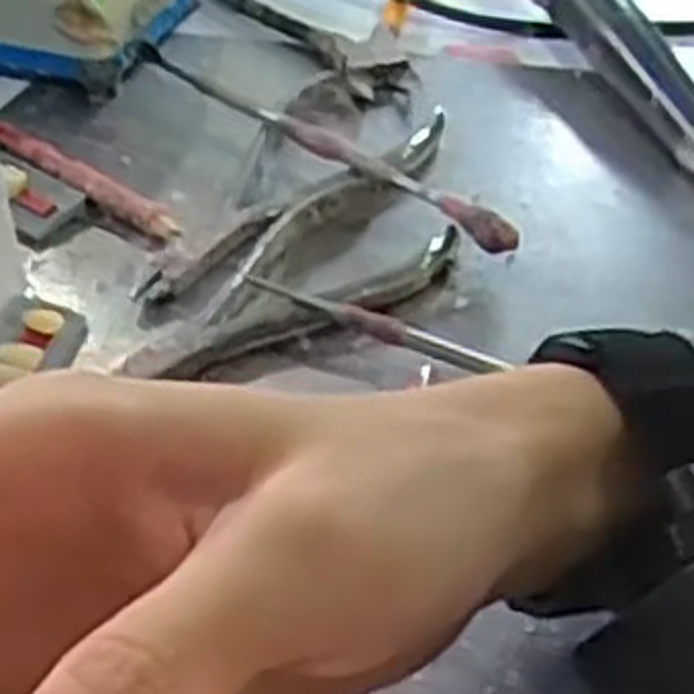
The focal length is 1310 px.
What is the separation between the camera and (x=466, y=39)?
0.505m

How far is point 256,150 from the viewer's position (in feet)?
1.453

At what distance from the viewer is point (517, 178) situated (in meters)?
0.428

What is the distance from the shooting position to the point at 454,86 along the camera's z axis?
18.80 inches

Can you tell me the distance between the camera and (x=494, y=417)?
23.5 centimetres

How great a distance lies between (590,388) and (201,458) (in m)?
0.082

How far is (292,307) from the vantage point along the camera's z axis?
36.7cm

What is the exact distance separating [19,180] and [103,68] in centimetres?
7.5

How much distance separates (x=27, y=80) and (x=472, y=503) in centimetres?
33.7

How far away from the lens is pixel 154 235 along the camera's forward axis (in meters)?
0.408

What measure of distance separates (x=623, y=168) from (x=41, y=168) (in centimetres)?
19.1

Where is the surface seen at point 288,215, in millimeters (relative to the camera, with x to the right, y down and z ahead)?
(-18, -41, 405)

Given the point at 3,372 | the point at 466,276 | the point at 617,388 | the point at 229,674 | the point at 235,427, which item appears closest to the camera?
the point at 229,674

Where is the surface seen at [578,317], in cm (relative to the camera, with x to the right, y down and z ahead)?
(6.6, -0.9, 38.3)

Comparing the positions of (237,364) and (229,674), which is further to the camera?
(237,364)

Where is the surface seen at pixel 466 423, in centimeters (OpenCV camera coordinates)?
(2.0, 1.3, 22.8)

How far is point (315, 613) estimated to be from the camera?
0.612 ft

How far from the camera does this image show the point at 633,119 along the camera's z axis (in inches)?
17.74

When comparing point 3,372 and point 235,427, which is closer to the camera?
point 235,427

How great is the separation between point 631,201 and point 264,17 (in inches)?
7.08

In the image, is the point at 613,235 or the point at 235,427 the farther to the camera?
the point at 613,235

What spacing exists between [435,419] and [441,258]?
176mm

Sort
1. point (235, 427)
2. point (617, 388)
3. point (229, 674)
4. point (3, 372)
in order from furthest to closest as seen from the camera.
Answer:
point (3, 372) > point (617, 388) > point (235, 427) > point (229, 674)
